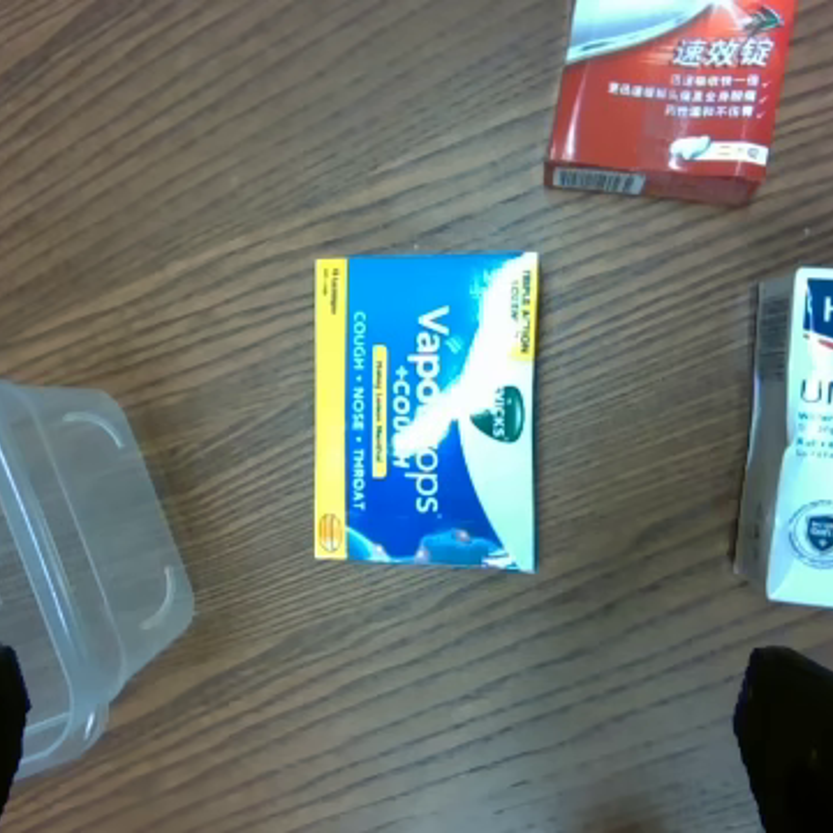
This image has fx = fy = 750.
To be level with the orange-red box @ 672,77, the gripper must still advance twenty centimetres.
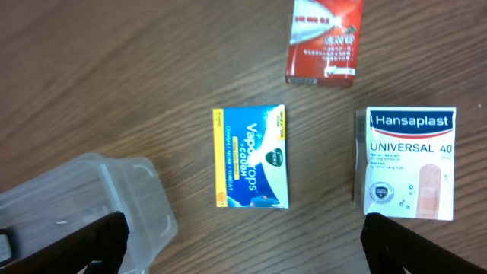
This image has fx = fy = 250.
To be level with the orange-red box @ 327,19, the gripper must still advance twenty-one centimetres.
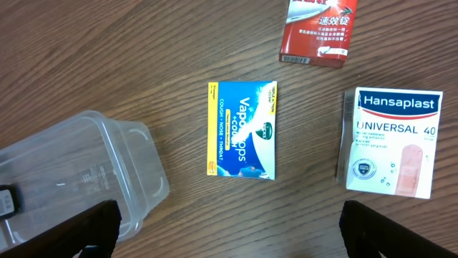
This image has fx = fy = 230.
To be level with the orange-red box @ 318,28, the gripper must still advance twenty centimetres.
